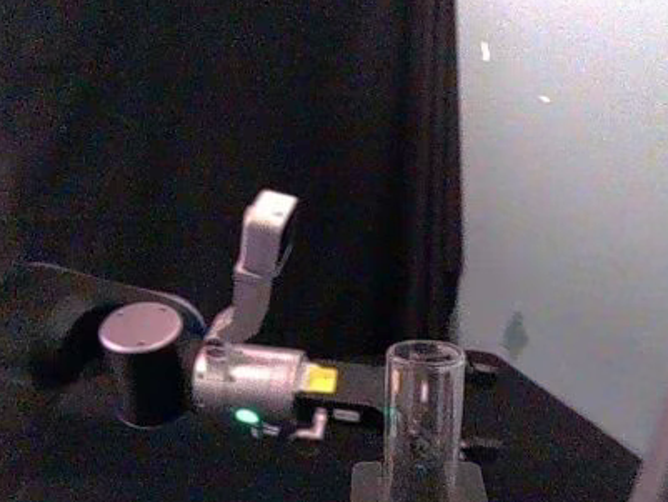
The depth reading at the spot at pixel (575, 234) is 76.3 centimeters.
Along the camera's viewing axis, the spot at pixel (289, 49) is 101.1 centimeters out.
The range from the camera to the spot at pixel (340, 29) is 103.3 centimeters.
